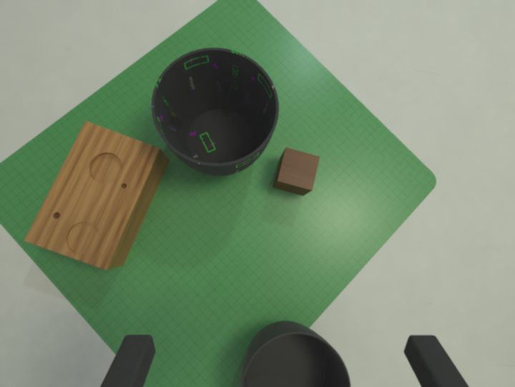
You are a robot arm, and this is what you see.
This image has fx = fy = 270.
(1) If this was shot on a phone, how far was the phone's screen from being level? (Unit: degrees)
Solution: About 11 degrees.
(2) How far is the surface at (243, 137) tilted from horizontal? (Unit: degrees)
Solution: About 0 degrees.
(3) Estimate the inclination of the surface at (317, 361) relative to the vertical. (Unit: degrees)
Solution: About 90 degrees.
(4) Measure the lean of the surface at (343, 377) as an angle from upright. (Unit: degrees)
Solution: About 2 degrees.
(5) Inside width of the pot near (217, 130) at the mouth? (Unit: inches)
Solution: About 4.9 inches.
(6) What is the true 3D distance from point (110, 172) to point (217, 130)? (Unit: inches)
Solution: About 5.7 inches.
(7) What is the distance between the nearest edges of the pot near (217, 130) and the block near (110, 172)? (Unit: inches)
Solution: About 0.5 inches.
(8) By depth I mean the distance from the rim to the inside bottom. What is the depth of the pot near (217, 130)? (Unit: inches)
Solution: About 4.0 inches.
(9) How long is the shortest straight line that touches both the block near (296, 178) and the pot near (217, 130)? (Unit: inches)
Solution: About 1.0 inches.
